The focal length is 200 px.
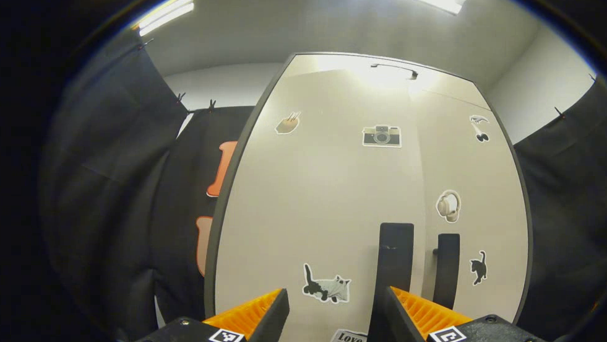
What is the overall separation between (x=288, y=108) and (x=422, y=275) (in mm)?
358

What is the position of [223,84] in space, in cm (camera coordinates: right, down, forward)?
(-83.8, -99.5, 171.3)

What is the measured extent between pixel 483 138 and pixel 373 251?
317 millimetres

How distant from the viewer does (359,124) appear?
300 millimetres

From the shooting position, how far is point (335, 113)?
31.8cm

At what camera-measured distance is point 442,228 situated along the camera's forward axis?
0.198m

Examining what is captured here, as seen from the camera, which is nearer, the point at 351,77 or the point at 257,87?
the point at 351,77

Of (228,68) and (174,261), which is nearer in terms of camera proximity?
(174,261)

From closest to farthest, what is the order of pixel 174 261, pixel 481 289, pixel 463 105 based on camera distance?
pixel 481 289 → pixel 463 105 → pixel 174 261

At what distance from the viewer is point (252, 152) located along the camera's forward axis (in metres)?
0.302

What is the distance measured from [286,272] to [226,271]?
85 mm

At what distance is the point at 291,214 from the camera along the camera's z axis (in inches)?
9.60

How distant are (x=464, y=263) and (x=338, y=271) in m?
0.173

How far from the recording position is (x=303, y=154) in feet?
0.936

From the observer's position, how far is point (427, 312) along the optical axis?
0.221 ft

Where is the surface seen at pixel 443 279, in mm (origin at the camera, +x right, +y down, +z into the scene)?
(141, 124, 135)

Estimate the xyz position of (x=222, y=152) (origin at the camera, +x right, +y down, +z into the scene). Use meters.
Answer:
(-0.392, -0.107, 0.899)

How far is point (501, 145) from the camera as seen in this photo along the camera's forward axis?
0.777 ft

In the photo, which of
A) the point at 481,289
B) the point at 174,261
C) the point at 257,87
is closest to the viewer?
the point at 481,289

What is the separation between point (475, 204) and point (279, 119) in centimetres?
34.6

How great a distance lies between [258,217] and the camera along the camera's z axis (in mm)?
249

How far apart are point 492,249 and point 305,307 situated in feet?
0.904
